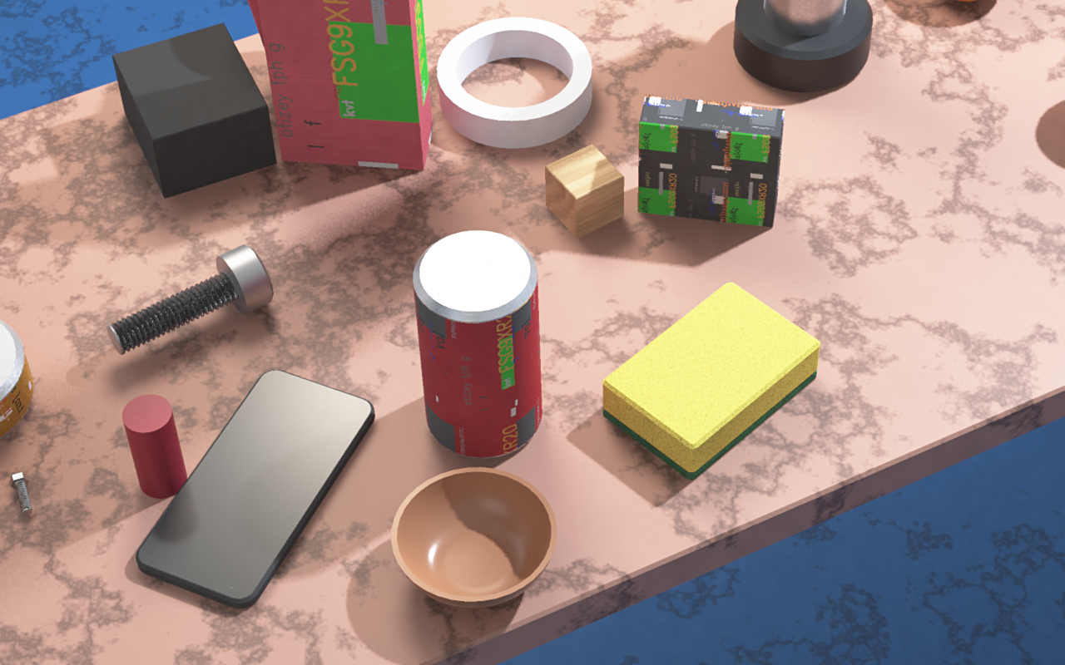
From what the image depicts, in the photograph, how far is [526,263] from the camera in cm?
114.9

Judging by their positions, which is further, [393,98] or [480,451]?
[393,98]

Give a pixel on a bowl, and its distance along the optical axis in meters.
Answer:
(474, 536), 1.178 meters

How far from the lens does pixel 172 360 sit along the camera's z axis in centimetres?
127.3

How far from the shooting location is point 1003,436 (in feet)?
4.091

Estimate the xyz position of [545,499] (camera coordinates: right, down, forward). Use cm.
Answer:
(0.7, 8.9, 116.1)

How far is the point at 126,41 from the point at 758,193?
4.098 feet

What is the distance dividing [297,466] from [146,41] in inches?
50.52

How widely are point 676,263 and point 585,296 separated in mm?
61

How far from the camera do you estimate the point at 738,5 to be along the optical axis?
4.666 feet

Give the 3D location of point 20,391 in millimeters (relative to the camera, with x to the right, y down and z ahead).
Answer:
(-289, 33, 1231)

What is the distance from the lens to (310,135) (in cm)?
136.2

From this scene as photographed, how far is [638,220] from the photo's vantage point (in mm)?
1339

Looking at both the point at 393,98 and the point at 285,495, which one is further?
the point at 393,98

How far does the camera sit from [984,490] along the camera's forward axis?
6.407 feet

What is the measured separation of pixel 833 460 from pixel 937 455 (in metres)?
0.063

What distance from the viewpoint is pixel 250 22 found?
7.902ft

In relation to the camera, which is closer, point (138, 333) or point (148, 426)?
point (148, 426)
